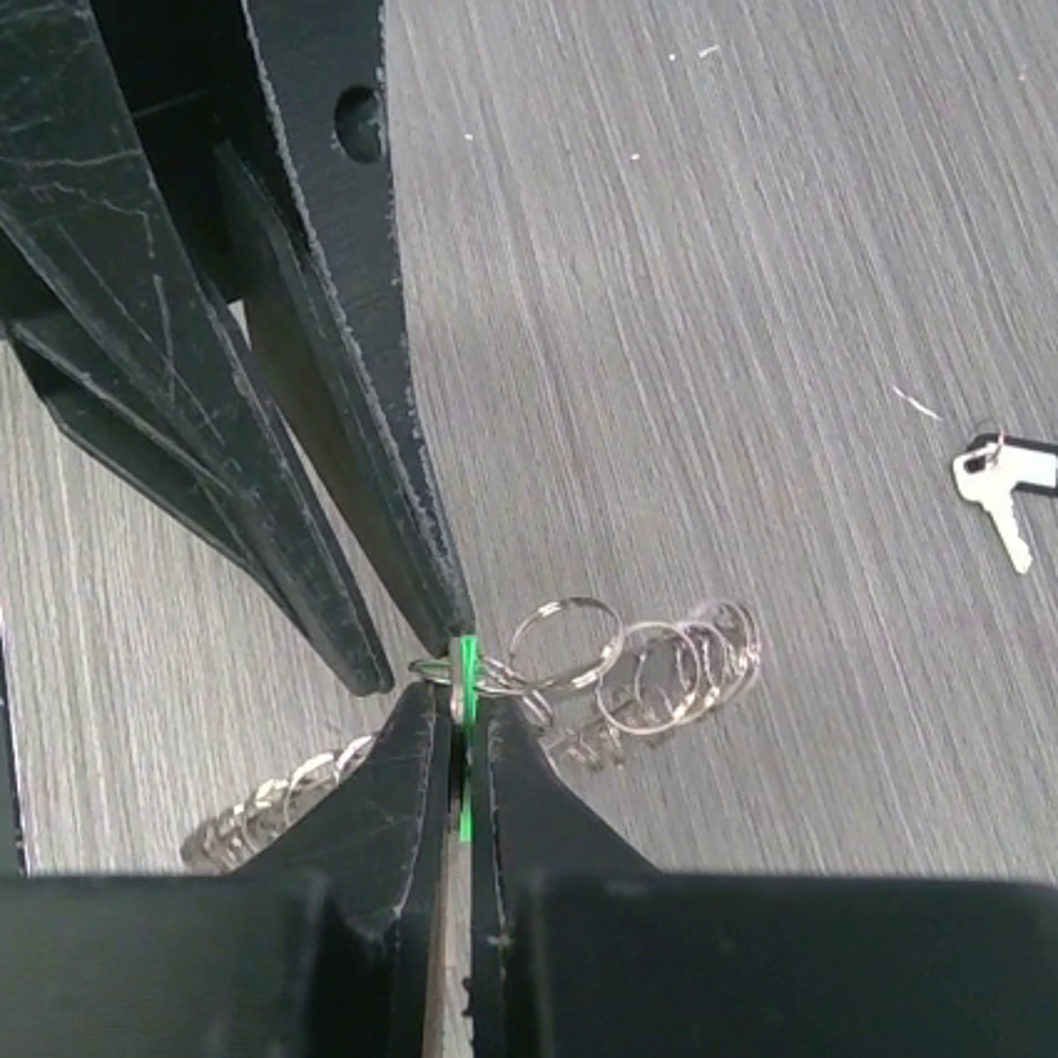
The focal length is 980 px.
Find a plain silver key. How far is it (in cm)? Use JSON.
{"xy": [987, 474], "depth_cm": 39.0}
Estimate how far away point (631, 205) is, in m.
0.413
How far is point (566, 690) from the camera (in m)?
0.365
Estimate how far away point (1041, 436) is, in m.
0.397
